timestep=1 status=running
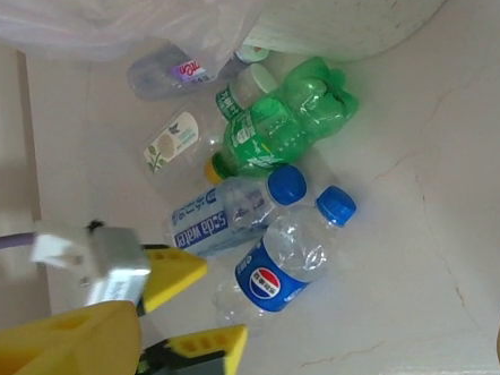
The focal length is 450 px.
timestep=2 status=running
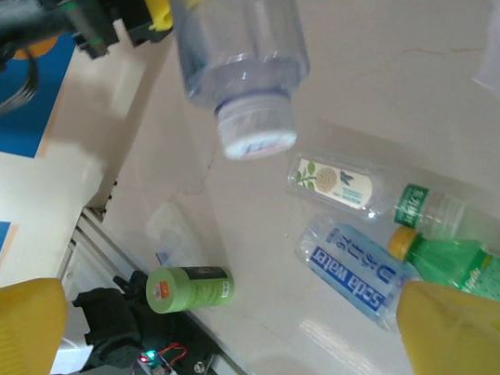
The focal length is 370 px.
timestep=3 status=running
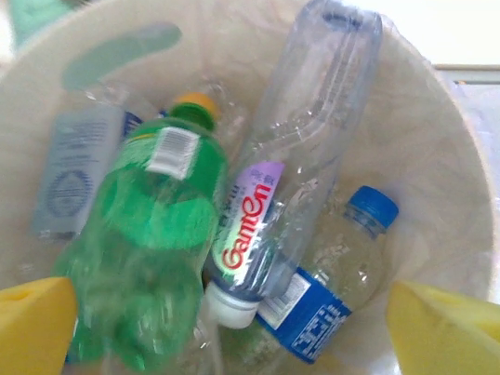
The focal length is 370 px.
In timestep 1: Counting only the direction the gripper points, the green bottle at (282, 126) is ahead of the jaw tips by 10.2 inches.
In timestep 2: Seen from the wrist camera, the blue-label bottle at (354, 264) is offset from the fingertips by 4.4 inches to the right.
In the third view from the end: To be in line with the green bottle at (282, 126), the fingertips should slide 1.1 inches to the left.
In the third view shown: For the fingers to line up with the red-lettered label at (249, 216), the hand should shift 0.4 inches to the right.
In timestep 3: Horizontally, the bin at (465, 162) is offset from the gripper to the right.
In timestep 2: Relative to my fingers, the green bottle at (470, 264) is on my right.
